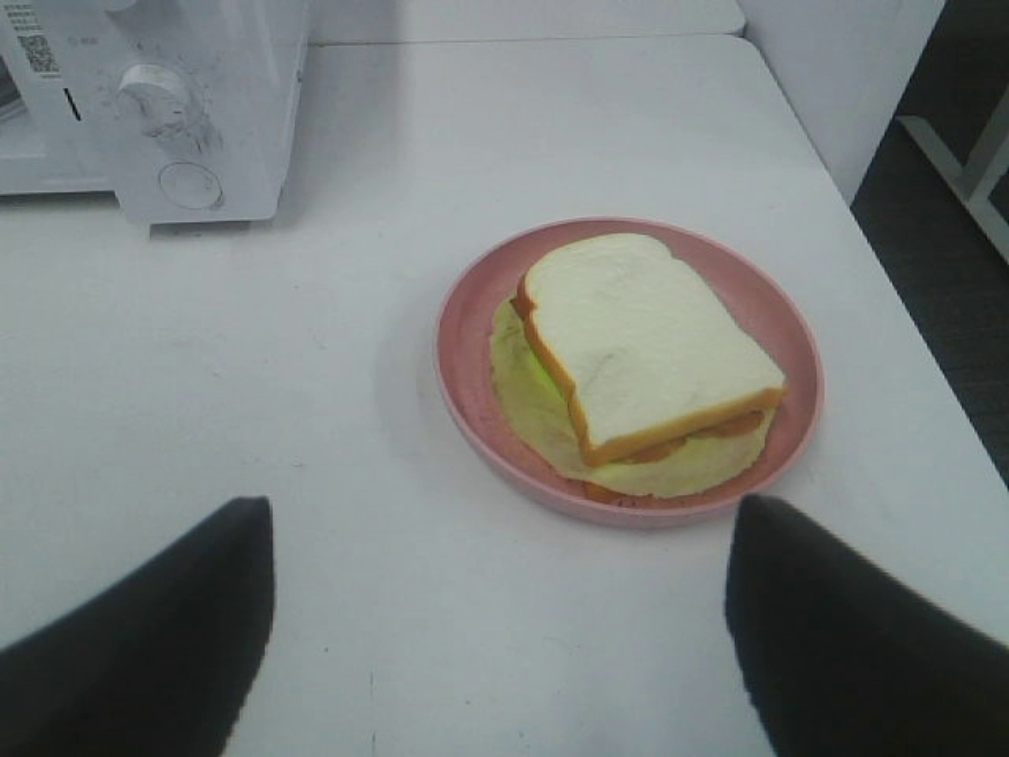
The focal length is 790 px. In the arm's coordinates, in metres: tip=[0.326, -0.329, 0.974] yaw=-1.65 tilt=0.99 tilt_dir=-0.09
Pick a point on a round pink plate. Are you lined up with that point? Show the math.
Round pink plate: at (459, 354)
Where the gripper would land if lowered vertically: below the picture
Offset right in the picture: about -0.015 m
Offset up in the picture: about 0.216 m
Picture right, in the arm's axes = (cos(yaw), sin(yaw)) = (cos(-1.65), sin(-1.65)) = (-0.079, -0.997)
Picture up, in the arm's axes = (-sin(yaw), cos(yaw)) = (0.997, -0.079)
Move = offset right * picture right + offset up * picture up = -0.015 * (-0.079, -0.997) + 0.216 * (0.997, -0.079) = (0.217, -0.002) m
New position = tip + move = (0.326, -0.329) + (0.217, -0.002) = (0.543, -0.331) m
Length of the move = sqrt(0.217^2 + (-0.002)^2) = 0.217 m
Lined up (within 0.02 m)? 0.217 >= 0.02, so no
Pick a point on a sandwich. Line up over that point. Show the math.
Sandwich: at (648, 341)
Where the gripper would land if lowered vertically: below the picture
Offset right in the picture: about 0.084 m
Offset up in the picture: about 0.197 m
Picture right, in the arm's axes = (cos(yaw), sin(yaw)) = (cos(-1.65), sin(-1.65)) = (-0.079, -0.997)
Picture up, in the arm's axes = (-sin(yaw), cos(yaw)) = (0.997, -0.079)
Move = offset right * picture right + offset up * picture up = 0.084 * (-0.079, -0.997) + 0.197 * (0.997, -0.079) = (0.190, -0.099) m
New position = tip + move = (0.326, -0.329) + (0.190, -0.099) = (0.516, -0.428) m
Length of the move = sqrt(0.190^2 + (-0.099)^2) = 0.214 m
Lined up before the move (within 0.02 m)? 0.214 >= 0.02, so no
